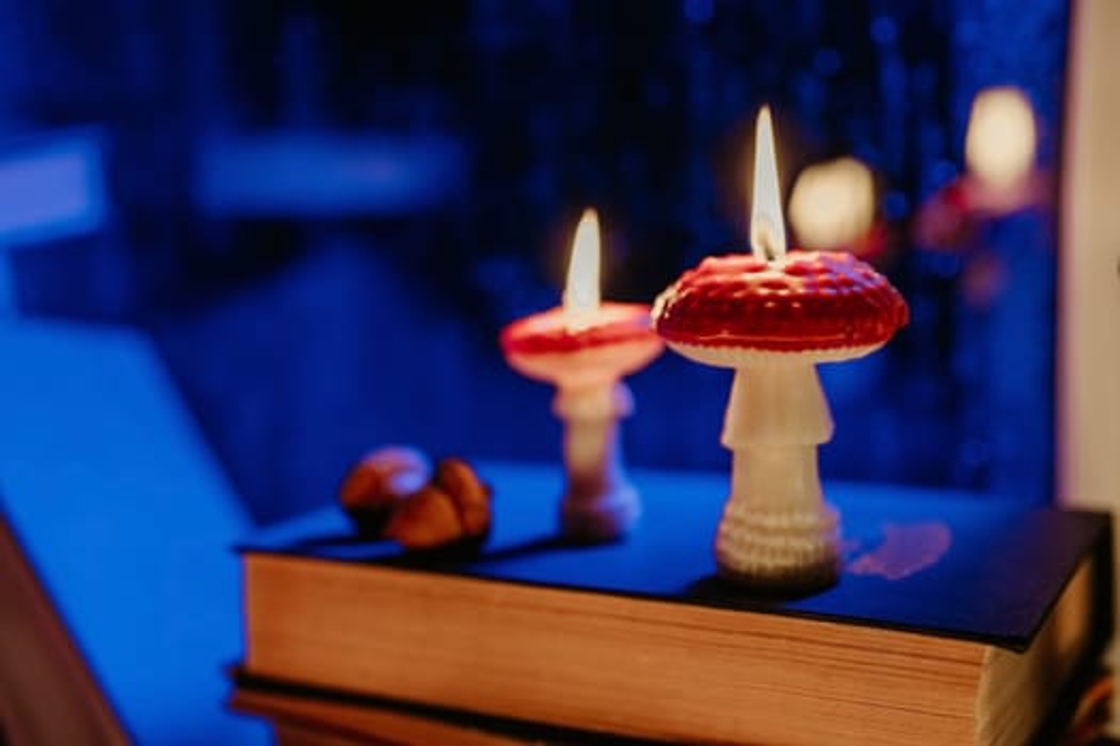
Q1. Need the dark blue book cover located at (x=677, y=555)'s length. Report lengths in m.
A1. That's around 0.229 metres.

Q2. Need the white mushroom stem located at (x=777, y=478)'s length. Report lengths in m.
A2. That's around 0.058 metres.

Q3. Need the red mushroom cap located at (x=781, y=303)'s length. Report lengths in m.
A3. That's around 0.060 metres.

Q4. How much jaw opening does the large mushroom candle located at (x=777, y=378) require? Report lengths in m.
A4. It measures about 0.056 metres.

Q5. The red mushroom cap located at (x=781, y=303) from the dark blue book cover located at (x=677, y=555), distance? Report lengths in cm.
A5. Roughly 9.3 centimetres in a straight line.

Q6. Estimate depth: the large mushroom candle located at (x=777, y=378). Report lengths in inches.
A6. About 19.3 inches.

